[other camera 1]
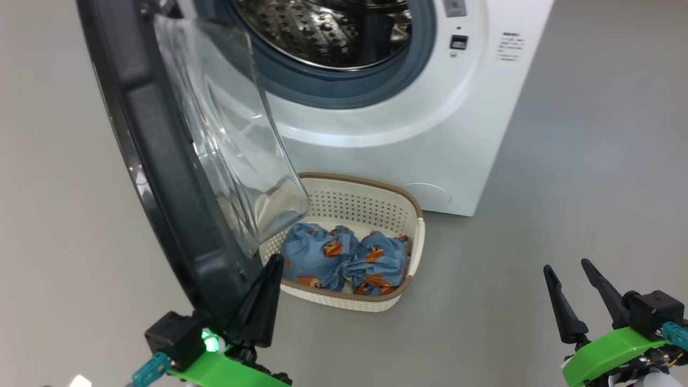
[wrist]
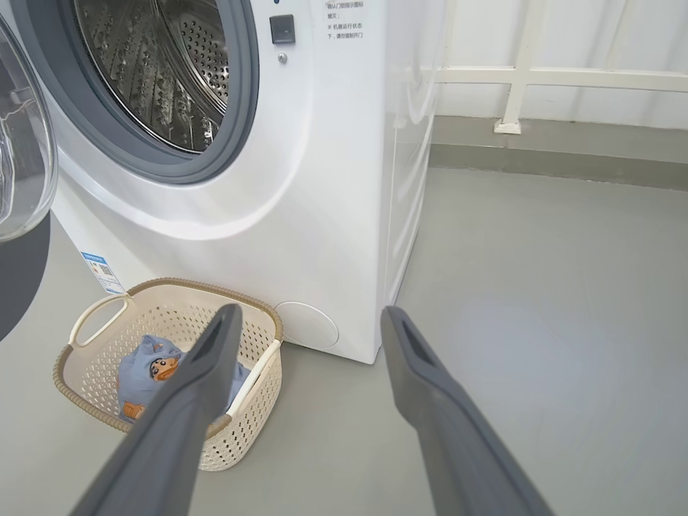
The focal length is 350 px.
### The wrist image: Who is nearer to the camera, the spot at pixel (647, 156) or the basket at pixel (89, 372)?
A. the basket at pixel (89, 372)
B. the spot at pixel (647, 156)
A

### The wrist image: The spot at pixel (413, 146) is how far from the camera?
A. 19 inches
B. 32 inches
A

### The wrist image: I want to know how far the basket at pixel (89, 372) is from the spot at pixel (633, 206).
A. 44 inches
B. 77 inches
A

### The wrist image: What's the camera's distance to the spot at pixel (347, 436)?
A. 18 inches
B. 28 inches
A

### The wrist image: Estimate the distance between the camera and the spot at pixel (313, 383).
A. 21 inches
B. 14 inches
A

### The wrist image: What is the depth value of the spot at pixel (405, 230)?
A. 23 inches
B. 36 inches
A

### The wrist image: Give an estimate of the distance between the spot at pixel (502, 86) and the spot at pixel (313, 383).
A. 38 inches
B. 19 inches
A

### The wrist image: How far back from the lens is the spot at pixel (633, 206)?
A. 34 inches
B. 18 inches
A

